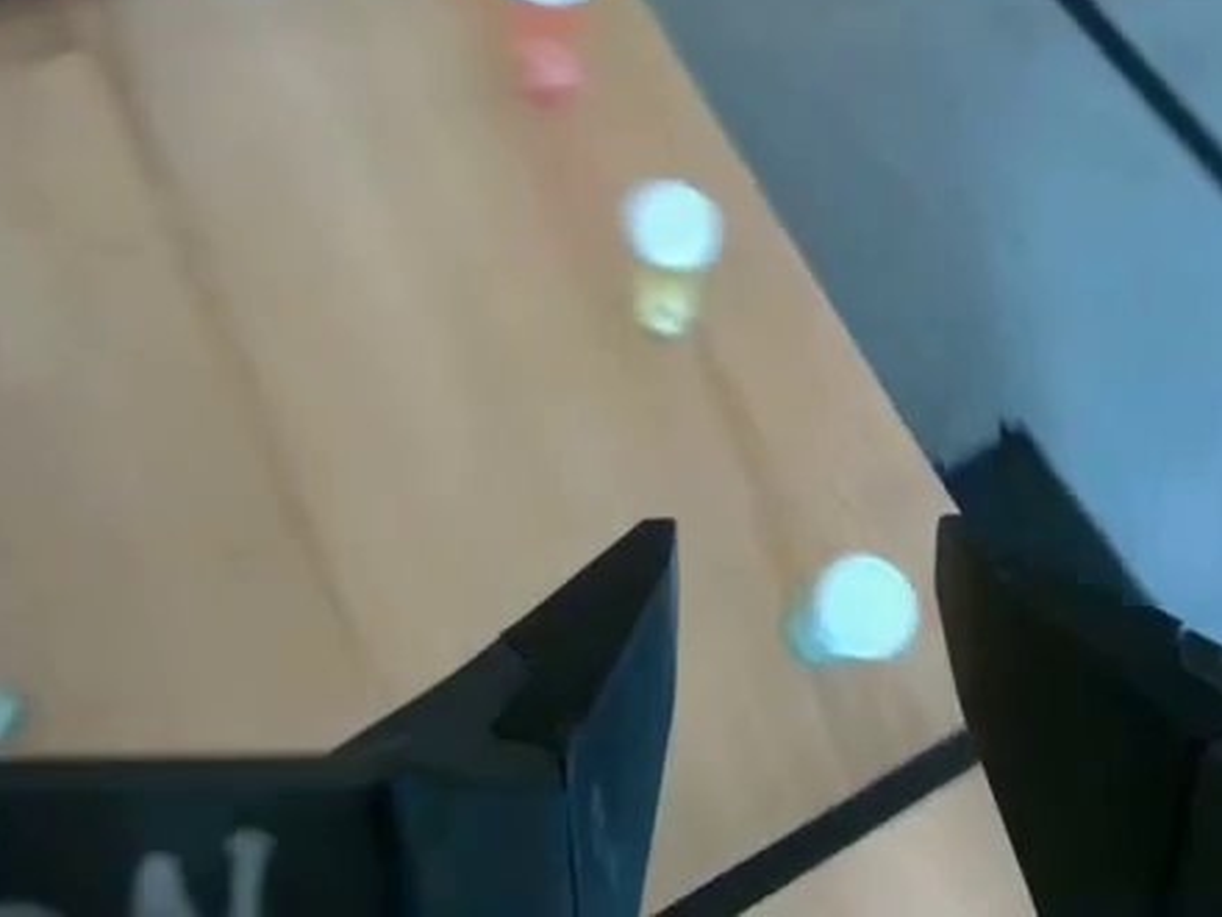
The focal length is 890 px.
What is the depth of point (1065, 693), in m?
0.072
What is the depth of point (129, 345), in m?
0.449
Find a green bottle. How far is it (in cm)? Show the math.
Location: (854, 609)
Endpoints: (848, 554), (856, 659)
Apparent size = sqrt((856 - 848)^2 + (659 - 554)^2) = 105 px
Physical size ≈ 2.8 cm
Depth = focal length * physical size / apparent size = 890 * 2.8 / 105 = 23.7 cm
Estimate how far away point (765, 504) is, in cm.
30.0
